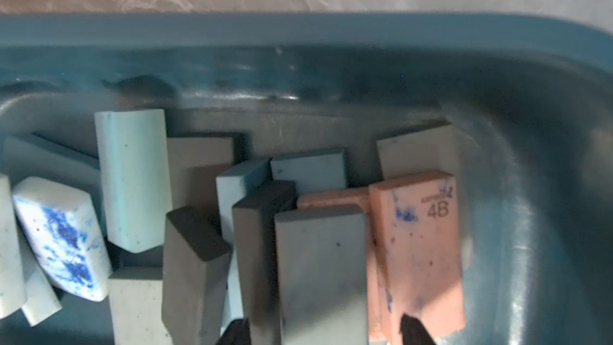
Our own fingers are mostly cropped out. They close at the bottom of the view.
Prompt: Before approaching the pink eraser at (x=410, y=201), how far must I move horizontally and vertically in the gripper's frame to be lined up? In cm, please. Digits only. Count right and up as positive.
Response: 2.3, 2.6

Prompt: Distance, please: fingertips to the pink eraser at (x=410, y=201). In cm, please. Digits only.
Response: 4.1

